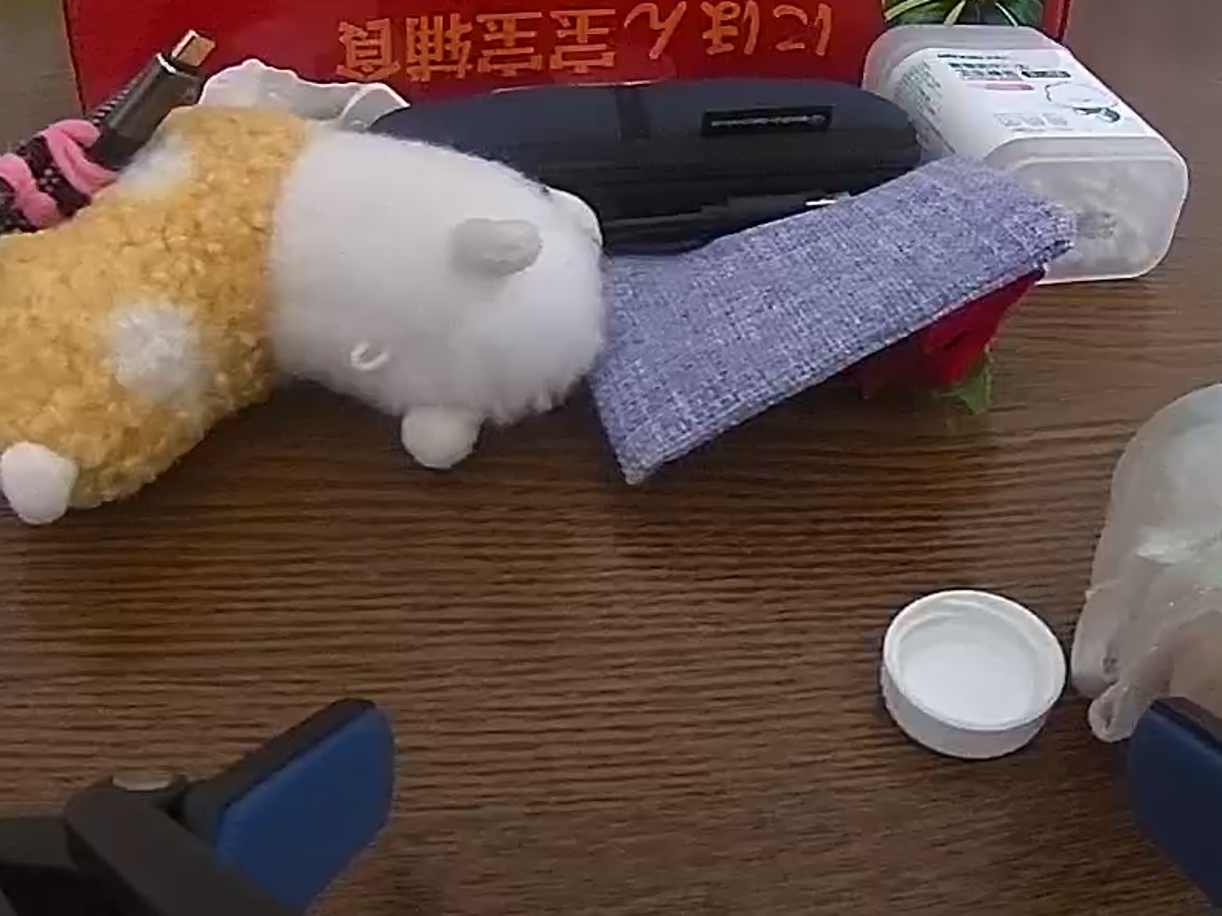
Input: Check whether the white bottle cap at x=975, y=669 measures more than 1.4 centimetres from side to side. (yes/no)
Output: Yes.
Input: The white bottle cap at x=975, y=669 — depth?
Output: 0.186 metres.
